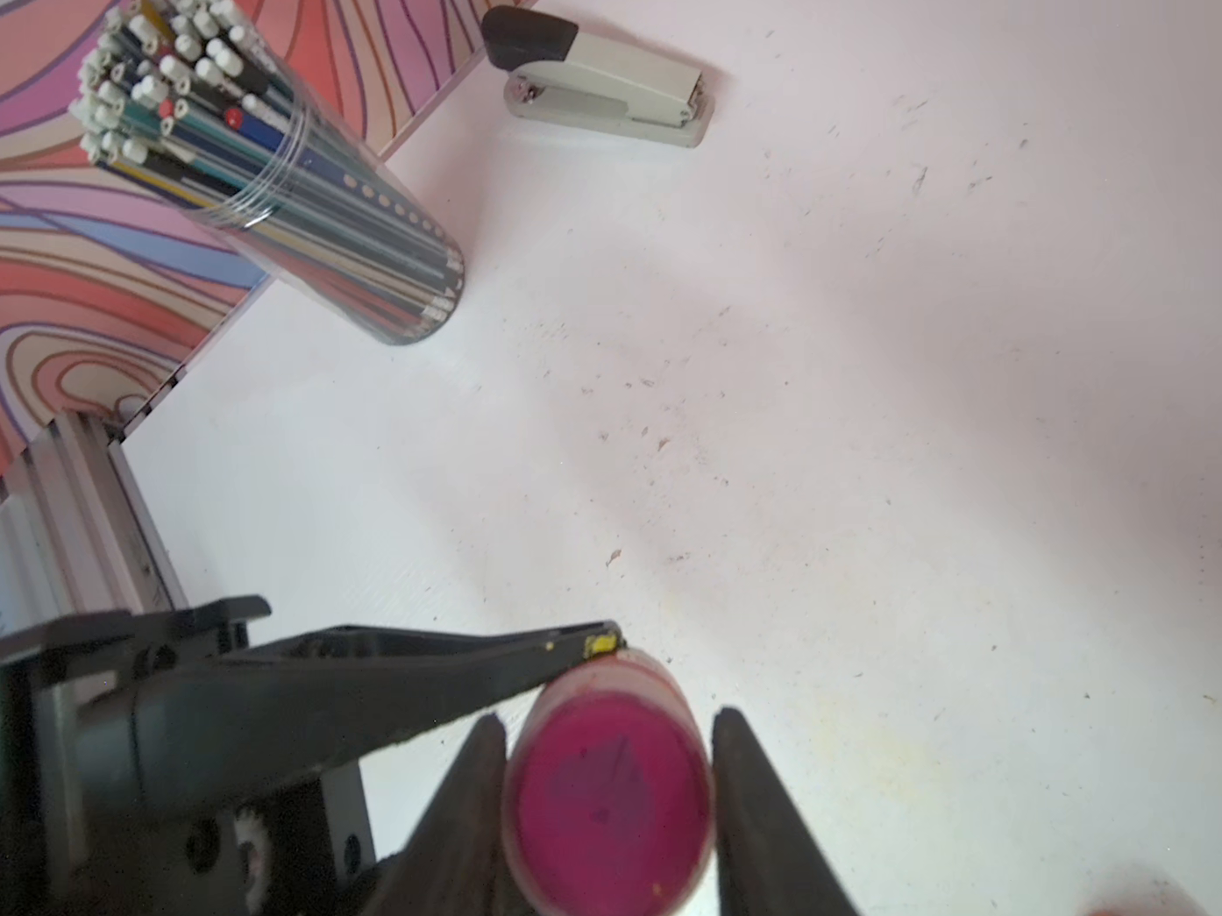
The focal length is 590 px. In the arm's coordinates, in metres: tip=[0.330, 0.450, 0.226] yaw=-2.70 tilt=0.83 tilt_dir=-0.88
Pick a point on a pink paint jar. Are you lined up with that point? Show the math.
Pink paint jar: pixel (610, 824)
Spot straight below the gripper: (619, 745)
Error right in the picture: about 0.002 m
Error up in the picture: about -0.008 m
Picture right, in the arm's axes = (cos(yaw), sin(yaw)) = (cos(-2.70), sin(-2.70)) = (-0.904, -0.427)
Picture up, in the arm's axes = (-sin(yaw), cos(yaw)) = (0.427, -0.904)
Move = error right * picture right + error up * picture up = 0.002 * (-0.904, -0.427) + (-0.008) * (0.427, -0.904) = (-0.005, 0.006) m
Goal = tip + move = (0.330, 0.450) + (-0.005, 0.006) = (0.325, 0.456) m
Length of the move = sqrt((-0.005)^2 + 0.006^2) = 0.008 m
Lined up (within 0.02 m)? 0.008 < 0.02, so yes
